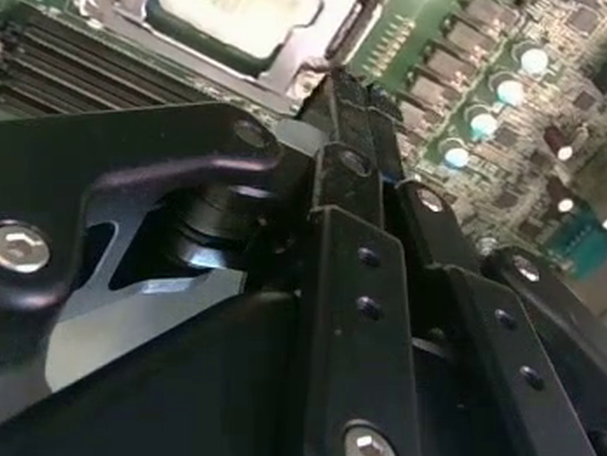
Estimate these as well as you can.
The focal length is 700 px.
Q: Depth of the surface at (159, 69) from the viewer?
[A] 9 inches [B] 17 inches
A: [A]
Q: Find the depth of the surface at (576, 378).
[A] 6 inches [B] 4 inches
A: [B]
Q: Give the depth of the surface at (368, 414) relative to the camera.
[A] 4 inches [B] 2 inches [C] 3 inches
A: [C]
